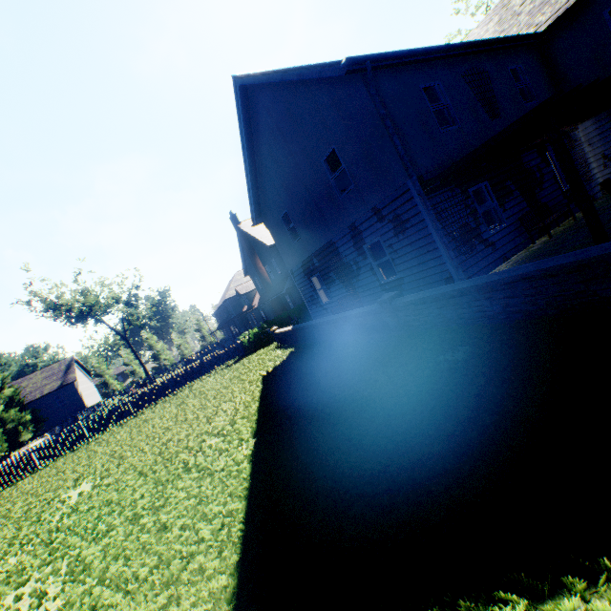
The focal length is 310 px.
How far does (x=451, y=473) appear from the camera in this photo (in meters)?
2.76

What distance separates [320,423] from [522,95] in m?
17.1

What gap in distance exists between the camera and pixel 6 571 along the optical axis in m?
5.44

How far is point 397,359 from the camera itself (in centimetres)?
625

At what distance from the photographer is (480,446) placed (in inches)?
112

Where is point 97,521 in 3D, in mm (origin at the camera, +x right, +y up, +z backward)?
(-3791, -3948, -5578)

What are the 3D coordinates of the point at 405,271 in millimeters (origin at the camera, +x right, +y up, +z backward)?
(3355, 1140, -10273)

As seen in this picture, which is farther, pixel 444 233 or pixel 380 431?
pixel 444 233

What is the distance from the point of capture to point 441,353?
5.32 meters

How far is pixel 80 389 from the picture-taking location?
49438 millimetres

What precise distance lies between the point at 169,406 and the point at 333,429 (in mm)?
13152

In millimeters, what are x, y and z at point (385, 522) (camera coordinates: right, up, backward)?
(656, -1787, -2514)

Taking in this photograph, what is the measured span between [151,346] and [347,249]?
69.3 meters

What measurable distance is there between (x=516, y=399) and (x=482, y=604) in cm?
200

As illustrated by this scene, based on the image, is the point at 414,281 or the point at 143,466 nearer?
the point at 143,466

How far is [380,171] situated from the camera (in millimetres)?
9305

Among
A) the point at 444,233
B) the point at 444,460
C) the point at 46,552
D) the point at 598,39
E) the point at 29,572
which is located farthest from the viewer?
the point at 598,39

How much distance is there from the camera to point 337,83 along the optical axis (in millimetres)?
9188

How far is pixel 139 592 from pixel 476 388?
14.5 feet

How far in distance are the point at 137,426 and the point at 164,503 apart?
10.8 metres

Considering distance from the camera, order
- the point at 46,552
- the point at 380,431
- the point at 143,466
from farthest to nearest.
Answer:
the point at 143,466 > the point at 46,552 > the point at 380,431

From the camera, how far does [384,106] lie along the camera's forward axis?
865 cm
